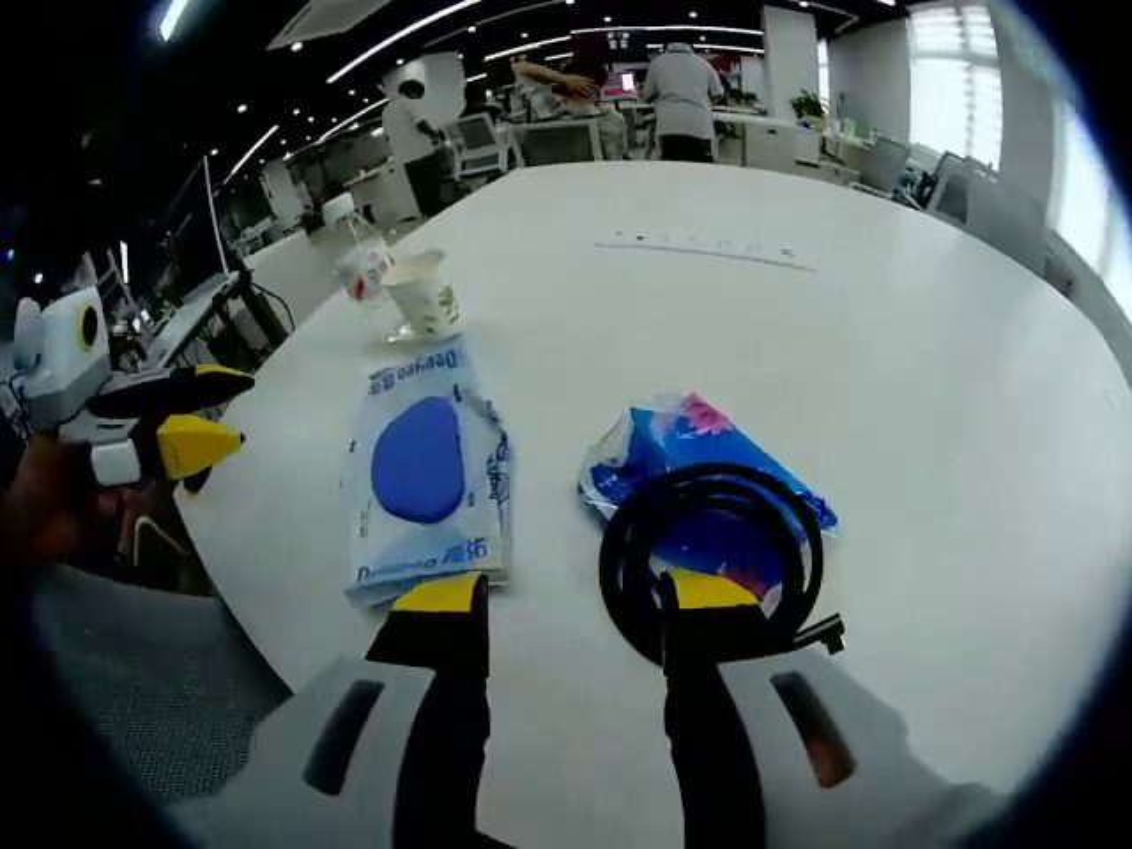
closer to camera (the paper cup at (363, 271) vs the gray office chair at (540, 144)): the paper cup
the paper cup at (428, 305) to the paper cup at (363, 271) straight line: 8.3 cm
